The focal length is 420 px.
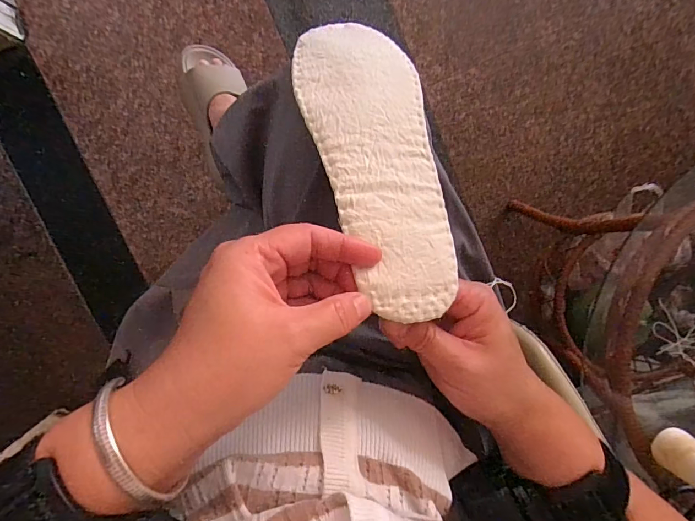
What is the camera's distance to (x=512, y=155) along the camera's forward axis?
942mm

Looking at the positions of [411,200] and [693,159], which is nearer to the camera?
[411,200]

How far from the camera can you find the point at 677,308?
0.770 m

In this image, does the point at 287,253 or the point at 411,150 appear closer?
the point at 287,253

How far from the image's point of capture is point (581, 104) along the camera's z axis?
0.940 metres

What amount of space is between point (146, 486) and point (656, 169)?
114.9cm

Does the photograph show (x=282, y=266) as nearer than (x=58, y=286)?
Yes

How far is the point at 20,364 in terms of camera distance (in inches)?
35.88

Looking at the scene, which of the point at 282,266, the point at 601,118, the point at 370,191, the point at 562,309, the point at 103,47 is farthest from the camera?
the point at 601,118

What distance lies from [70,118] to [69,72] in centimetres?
9.1

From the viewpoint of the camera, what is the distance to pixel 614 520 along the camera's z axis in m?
0.240

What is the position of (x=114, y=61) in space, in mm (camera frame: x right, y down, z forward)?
(-479, -409, 857)

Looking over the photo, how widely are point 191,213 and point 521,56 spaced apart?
2.637 ft

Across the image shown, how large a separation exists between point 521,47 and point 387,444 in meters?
0.947

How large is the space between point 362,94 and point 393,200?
0.261ft

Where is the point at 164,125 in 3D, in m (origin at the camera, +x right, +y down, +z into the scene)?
(-0.387, -0.285, 0.880)

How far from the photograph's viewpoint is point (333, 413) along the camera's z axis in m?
0.257

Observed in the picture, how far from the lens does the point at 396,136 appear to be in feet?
0.850

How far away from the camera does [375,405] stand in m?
0.269

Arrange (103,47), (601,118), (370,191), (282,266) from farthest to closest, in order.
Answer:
1. (601,118)
2. (103,47)
3. (370,191)
4. (282,266)

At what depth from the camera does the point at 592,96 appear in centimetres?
93.8

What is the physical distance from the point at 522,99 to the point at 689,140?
39.1cm

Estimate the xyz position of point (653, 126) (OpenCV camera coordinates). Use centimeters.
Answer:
(70.0, -30.6, 95.0)
